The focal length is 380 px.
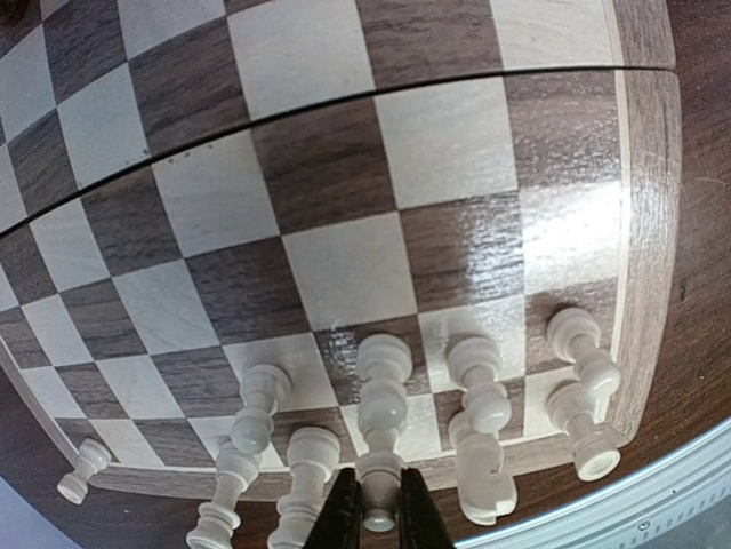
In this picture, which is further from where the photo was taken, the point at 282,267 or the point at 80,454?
the point at 80,454

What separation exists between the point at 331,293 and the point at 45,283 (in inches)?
4.30

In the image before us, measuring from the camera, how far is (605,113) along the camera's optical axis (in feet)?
0.261

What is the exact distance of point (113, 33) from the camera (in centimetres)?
7.2

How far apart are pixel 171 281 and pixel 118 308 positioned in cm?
2.7

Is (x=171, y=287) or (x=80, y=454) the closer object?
(x=171, y=287)

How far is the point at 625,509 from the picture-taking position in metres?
0.194

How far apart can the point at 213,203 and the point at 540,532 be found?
0.852 ft

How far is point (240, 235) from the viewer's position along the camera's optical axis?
97 mm

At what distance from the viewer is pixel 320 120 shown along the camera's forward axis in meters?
0.084

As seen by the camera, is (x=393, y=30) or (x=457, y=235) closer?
(x=393, y=30)

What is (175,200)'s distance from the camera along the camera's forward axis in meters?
0.093

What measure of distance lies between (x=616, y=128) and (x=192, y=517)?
0.299 m

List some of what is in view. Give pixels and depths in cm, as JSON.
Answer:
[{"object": "board", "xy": [648, 230], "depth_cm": 9.2}]

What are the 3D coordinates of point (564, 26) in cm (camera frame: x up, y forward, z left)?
(6.2, 7.1, -4.6)

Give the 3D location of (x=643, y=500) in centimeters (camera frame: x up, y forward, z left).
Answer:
(-14.6, 19.1, -18.2)

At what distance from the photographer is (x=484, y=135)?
8.4 centimetres

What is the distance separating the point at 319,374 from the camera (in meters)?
0.116
